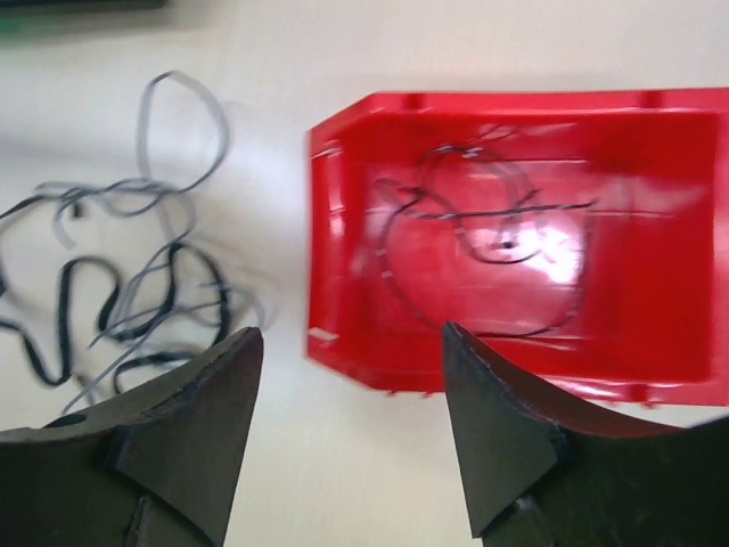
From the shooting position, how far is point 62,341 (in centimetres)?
28.6

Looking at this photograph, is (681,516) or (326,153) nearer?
(681,516)

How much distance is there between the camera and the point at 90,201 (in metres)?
0.281

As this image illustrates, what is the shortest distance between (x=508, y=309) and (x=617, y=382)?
3.22 inches

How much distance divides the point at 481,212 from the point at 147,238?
0.664ft

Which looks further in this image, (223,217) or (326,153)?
(223,217)

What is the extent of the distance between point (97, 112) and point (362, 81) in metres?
0.167

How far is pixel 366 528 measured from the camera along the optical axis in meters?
0.271

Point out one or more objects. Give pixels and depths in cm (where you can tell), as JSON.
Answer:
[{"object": "red bin", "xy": [332, 228], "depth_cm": 22.0}, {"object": "black cable", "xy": [488, 213]}]

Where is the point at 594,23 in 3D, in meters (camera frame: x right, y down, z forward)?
(0.124, -0.138, 0.243)

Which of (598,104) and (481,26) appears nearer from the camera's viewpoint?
(598,104)

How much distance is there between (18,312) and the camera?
11.43 inches

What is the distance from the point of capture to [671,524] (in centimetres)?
4.3

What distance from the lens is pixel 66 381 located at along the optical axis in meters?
0.288

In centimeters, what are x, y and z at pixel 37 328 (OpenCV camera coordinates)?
(-21.4, 3.4, 28.9)

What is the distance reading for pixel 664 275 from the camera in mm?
203

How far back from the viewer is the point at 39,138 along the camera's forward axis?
11.14 inches

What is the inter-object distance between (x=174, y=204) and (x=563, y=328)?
240 millimetres
